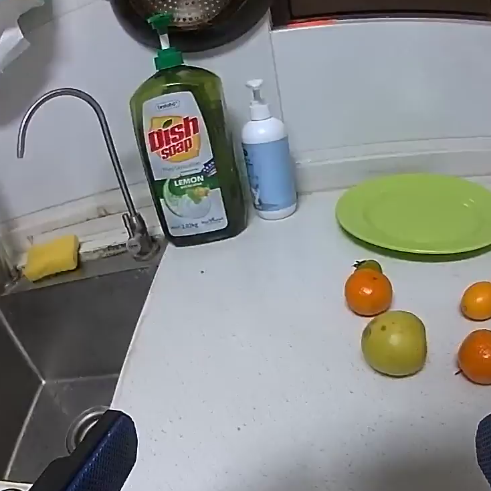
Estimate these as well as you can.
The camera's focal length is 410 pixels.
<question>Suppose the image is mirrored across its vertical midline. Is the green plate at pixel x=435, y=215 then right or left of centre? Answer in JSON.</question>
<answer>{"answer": "left"}</answer>
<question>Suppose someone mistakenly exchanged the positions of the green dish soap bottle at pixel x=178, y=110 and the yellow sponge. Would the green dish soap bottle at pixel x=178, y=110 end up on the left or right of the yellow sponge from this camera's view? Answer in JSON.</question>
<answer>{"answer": "left"}</answer>
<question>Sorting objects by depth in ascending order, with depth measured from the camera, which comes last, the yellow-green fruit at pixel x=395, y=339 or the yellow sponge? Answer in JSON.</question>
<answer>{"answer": "the yellow sponge"}</answer>
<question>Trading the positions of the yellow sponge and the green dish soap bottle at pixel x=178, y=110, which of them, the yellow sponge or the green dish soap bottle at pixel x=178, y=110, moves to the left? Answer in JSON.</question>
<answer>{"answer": "the green dish soap bottle"}</answer>
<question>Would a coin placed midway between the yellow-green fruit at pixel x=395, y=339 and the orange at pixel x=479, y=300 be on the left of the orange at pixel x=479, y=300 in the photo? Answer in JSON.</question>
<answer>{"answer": "yes"}</answer>
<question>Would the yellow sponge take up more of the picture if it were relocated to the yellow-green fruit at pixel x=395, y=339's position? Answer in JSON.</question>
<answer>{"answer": "yes"}</answer>
